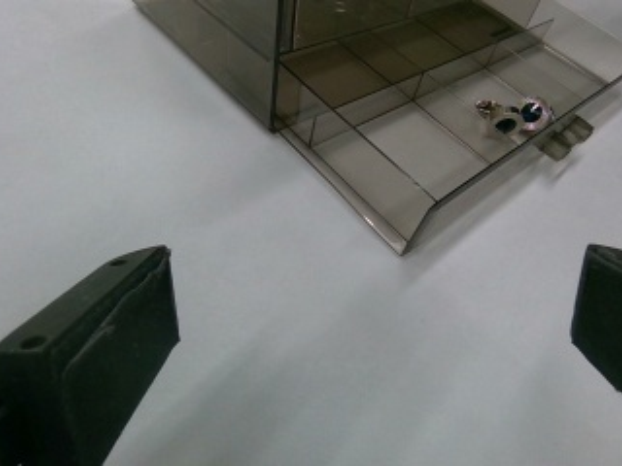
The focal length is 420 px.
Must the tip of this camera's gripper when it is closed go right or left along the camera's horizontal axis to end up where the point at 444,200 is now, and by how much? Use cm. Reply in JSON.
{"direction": "right", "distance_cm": 3.1}

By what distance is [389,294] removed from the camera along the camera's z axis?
15.4 cm

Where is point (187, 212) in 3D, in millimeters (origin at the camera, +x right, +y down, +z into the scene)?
(-47, -8, 164)

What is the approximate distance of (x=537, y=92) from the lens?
0.835 ft

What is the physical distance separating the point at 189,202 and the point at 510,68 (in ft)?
0.731

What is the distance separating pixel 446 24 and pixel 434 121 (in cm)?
11.2

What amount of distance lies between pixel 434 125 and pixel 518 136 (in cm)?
4.7

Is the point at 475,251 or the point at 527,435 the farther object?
the point at 475,251

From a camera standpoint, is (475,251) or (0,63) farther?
(0,63)

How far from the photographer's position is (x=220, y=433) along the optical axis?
0.393ft

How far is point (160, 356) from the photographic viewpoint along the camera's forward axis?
84 millimetres

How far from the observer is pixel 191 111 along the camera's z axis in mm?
198

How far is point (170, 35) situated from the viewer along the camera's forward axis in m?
0.227

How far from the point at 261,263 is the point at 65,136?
10.0cm

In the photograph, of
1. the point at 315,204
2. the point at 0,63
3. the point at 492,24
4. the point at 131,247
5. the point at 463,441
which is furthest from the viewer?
the point at 492,24

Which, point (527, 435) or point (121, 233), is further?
point (121, 233)

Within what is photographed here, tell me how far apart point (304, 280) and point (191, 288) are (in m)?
0.039

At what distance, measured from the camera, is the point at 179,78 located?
0.695 ft

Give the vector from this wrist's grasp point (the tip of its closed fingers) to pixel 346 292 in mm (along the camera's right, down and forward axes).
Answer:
(-2, 14, 40)

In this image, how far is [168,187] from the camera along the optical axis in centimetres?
17.0

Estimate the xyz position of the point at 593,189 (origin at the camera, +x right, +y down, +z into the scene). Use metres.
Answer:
(0.145, -0.022, 0.207)

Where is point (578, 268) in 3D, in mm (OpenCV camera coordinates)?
(114, 15, 174)

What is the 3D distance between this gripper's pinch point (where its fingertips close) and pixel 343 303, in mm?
41

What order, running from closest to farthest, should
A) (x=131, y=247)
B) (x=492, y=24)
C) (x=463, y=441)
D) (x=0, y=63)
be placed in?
(x=463, y=441) < (x=131, y=247) < (x=0, y=63) < (x=492, y=24)

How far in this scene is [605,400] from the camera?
140mm

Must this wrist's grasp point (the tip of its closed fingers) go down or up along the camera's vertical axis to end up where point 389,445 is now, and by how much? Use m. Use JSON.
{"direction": "down", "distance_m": 0.055}

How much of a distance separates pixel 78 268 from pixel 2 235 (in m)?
0.029
